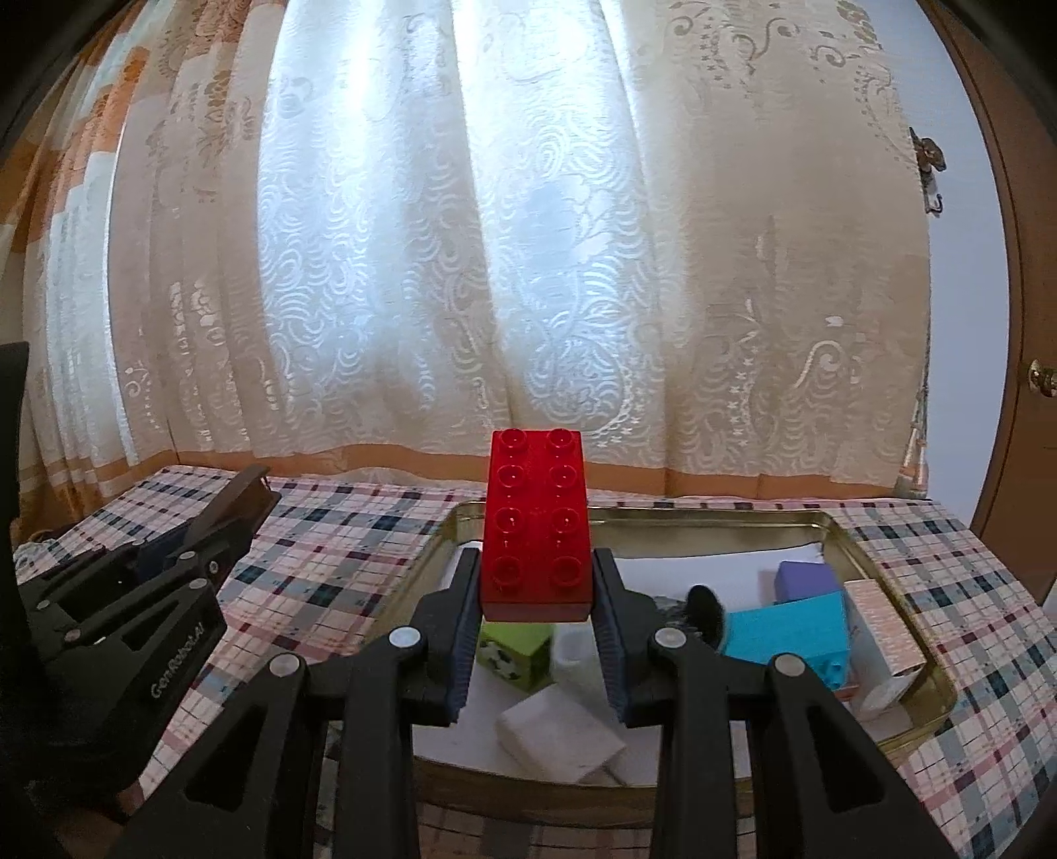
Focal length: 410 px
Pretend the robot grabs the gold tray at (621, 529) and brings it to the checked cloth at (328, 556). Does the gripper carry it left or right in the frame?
left

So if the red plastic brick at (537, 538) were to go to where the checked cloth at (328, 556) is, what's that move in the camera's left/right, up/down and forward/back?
0.175 meters left, 0.062 meters down and 0.194 meters forward

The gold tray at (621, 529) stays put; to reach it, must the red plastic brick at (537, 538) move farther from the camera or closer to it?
farther

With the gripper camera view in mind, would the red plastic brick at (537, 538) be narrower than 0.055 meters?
yep

